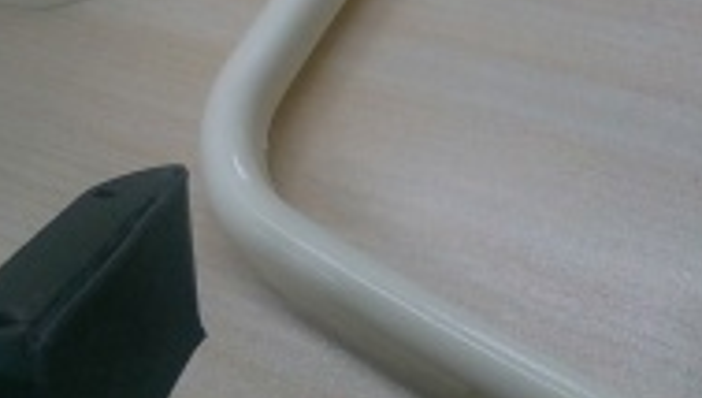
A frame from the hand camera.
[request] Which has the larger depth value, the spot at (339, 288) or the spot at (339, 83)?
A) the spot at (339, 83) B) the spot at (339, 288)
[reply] A
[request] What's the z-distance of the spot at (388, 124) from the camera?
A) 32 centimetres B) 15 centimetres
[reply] B
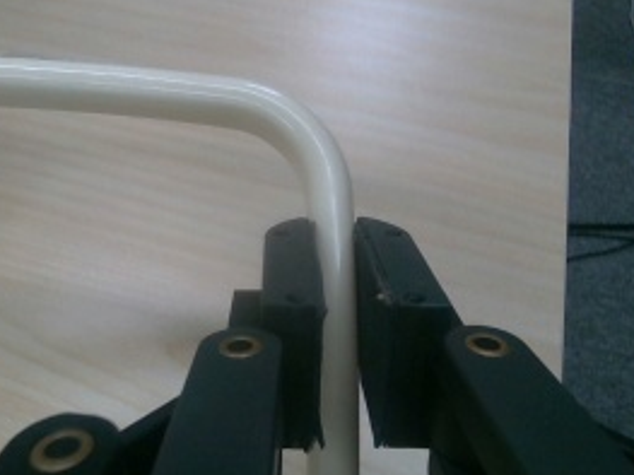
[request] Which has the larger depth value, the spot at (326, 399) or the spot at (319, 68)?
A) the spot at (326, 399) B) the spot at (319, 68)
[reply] B
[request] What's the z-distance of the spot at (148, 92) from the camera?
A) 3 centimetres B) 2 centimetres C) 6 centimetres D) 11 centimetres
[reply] D
